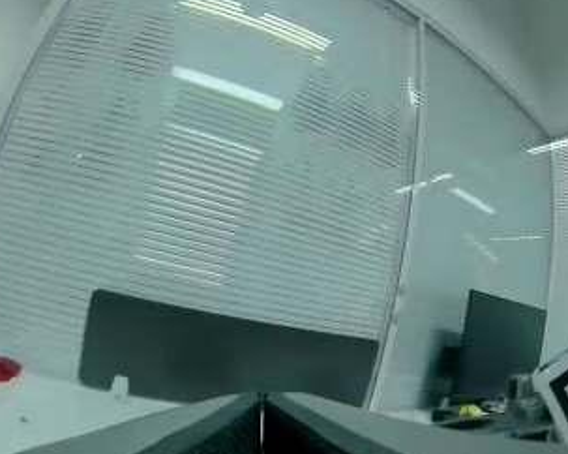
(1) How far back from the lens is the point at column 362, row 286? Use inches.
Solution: About 32.8 in.
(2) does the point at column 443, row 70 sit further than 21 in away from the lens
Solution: Yep.
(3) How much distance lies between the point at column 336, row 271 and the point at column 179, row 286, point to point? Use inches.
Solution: About 17.1 in.
